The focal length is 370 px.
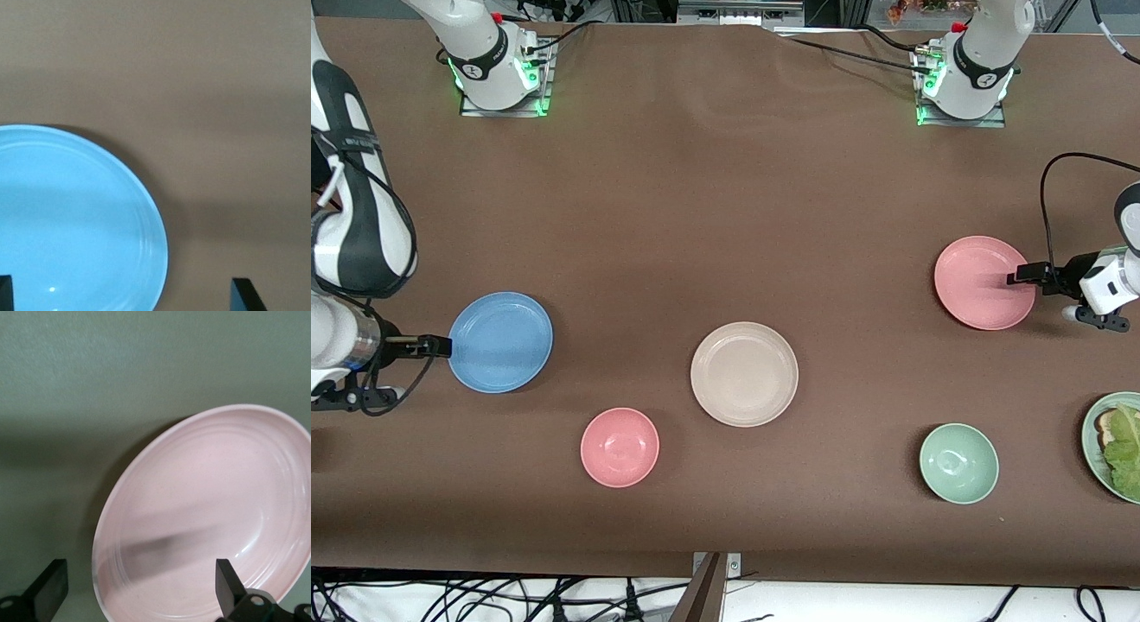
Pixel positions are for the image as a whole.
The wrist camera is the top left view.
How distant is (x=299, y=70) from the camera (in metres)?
0.262

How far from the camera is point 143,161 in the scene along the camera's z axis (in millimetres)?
280

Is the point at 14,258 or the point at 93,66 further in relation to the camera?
the point at 14,258

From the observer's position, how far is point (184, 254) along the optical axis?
301 mm

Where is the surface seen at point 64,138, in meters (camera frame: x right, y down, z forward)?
(-0.064, -0.012, 0.260)

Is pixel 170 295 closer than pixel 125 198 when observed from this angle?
No

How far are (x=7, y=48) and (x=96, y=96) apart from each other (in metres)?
0.071

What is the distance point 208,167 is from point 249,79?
71 mm

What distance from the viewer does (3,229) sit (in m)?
0.290

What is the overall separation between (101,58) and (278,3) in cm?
12.7

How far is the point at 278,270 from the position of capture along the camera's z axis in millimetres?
304

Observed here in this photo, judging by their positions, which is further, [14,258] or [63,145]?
[14,258]

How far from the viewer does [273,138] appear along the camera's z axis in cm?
27.5

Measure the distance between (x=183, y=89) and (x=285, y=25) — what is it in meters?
0.082

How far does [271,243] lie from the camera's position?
0.977 ft

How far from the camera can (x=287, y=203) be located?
0.289 meters

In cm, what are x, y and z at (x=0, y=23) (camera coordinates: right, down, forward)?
(-10.8, -9.2, 25.4)
